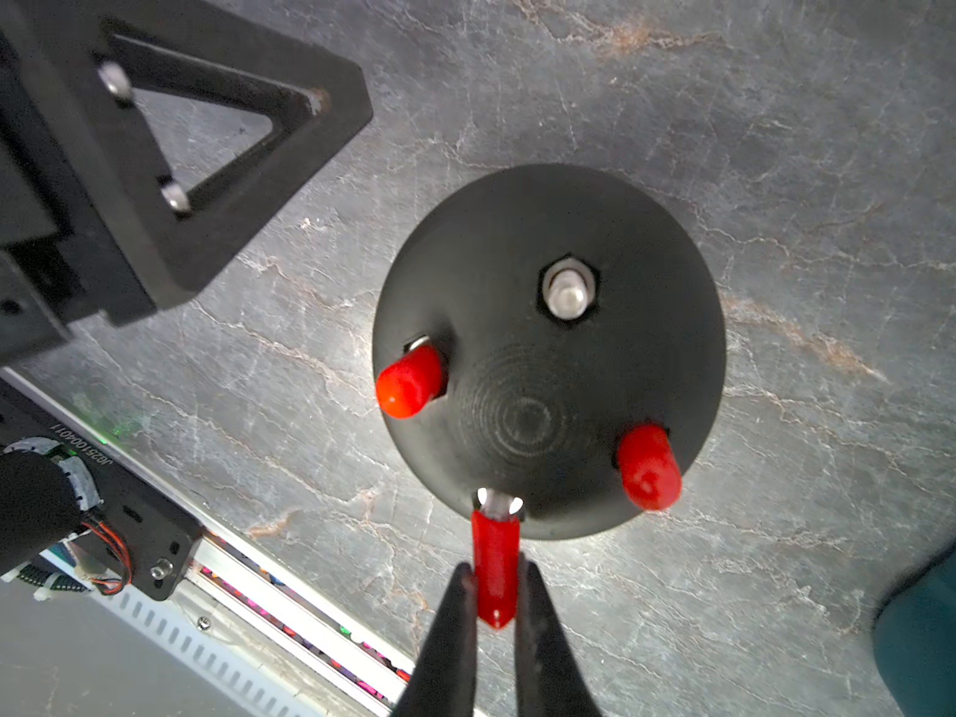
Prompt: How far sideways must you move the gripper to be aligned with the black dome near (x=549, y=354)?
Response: 1.3 centimetres right

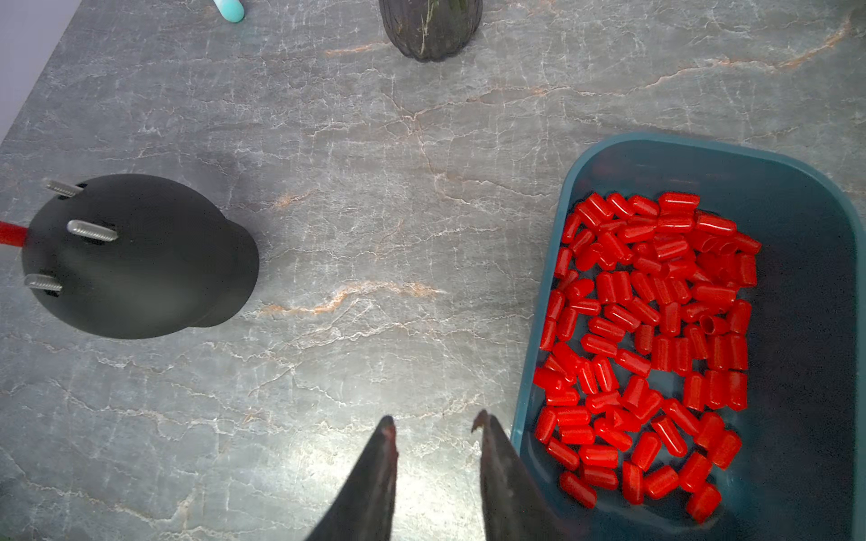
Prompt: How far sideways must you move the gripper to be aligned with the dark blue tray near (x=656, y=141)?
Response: 14.3 centimetres right

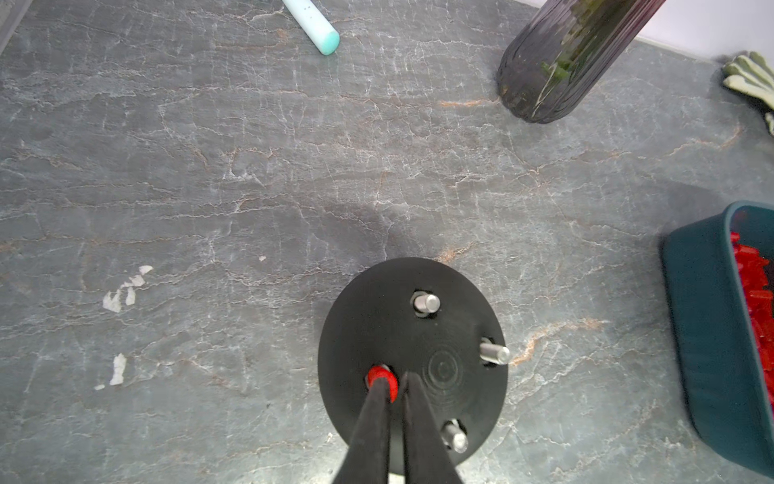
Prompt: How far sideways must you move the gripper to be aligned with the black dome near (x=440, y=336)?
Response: 2.4 centimetres right

